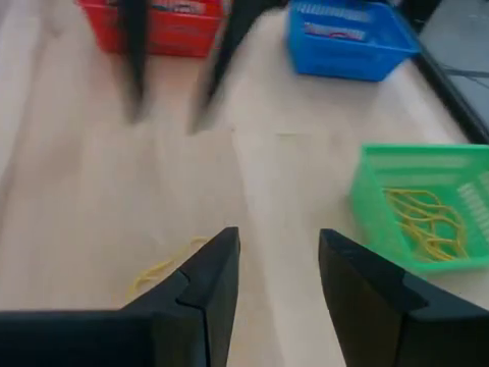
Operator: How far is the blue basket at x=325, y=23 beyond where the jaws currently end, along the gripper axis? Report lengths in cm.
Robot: approx. 42.1 centimeters
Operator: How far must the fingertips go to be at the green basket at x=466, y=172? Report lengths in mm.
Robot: approx. 307 millimeters
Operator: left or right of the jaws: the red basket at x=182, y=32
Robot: left
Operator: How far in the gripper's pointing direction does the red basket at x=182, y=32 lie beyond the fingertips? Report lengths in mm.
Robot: approx. 294 millimeters
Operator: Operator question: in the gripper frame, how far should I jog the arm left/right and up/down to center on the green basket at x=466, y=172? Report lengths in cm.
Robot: right 20.9 centimeters, down 4.9 centimeters
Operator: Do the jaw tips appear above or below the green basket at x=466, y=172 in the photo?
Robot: below
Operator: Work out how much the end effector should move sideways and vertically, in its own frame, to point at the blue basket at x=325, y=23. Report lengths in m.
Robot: right 0.098 meters, up 0.106 meters
